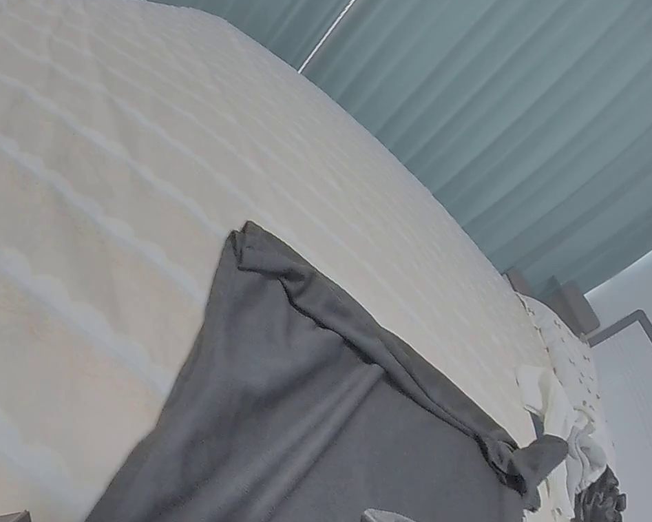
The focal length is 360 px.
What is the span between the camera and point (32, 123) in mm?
222

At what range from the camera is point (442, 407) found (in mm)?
384

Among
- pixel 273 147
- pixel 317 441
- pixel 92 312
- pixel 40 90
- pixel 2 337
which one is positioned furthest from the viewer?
pixel 273 147

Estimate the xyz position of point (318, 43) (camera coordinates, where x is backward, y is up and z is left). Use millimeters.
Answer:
(-1437, 889, -21)

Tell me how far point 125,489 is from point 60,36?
52.3 centimetres

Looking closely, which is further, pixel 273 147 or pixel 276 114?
pixel 276 114

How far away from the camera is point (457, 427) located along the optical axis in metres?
0.394

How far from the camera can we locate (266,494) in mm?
167

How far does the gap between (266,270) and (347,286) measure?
12.8cm

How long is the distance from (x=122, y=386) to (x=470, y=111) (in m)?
1.683

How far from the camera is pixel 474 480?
0.365m

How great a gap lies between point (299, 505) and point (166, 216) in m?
0.225

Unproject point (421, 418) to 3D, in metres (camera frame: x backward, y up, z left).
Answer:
(-0.345, -0.149, -0.102)

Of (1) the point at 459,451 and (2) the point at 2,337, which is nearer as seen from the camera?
(2) the point at 2,337

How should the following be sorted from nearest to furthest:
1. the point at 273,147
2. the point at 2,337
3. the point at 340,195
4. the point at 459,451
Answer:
the point at 2,337 < the point at 459,451 < the point at 273,147 < the point at 340,195

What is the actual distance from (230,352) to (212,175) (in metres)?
0.204

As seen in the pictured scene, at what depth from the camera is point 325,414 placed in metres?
0.242

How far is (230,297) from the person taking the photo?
24.8cm

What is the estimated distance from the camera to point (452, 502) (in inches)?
12.10

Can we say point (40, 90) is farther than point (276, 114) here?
No

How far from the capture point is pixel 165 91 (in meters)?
0.412

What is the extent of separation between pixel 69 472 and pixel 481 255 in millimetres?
1431

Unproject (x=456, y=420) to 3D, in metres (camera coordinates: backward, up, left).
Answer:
(-0.393, -0.170, -0.158)
